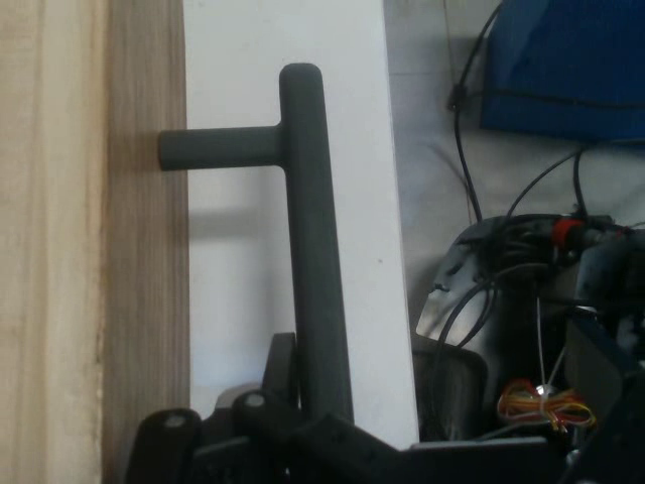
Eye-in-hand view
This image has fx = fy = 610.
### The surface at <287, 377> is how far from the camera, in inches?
5.8 inches

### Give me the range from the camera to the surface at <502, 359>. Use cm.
61.9 centimetres

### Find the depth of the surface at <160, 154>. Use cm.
18.0 centimetres

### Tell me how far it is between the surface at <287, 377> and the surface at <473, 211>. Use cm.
69.0 centimetres

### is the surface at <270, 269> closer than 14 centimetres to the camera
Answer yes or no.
No

